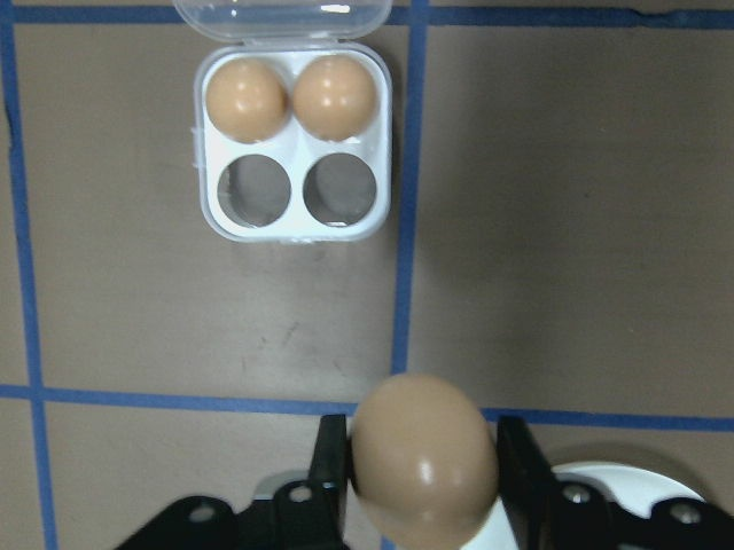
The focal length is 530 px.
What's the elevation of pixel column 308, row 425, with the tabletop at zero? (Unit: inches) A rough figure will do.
Its height is 0 inches.
